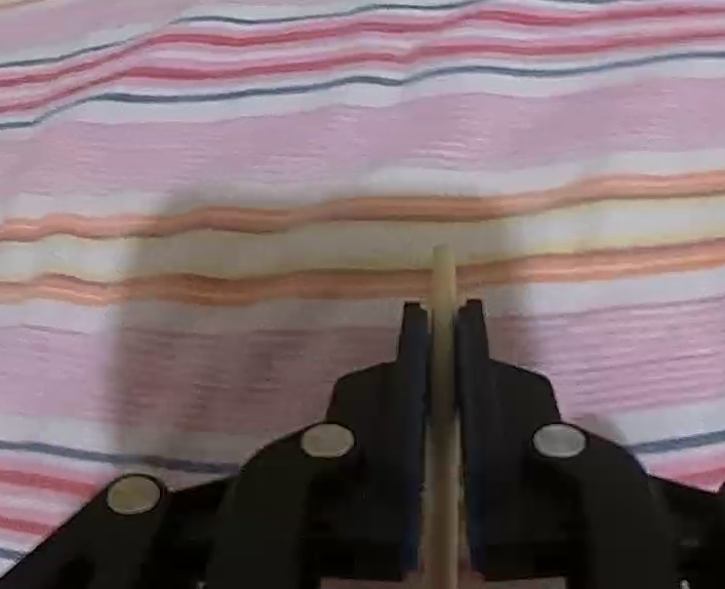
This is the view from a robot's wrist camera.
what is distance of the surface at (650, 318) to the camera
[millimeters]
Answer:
About 131 mm from the camera.
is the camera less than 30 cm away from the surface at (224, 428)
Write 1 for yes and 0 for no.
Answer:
1
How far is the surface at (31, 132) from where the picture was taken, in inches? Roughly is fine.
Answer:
About 7 in.
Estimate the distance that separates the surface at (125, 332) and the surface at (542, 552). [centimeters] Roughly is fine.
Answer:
Looks like 12 cm.
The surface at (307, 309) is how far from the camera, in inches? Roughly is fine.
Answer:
The camera is 6 in from the surface at (307, 309).
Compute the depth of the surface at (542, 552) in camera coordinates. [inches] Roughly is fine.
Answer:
About 3 in from the camera.
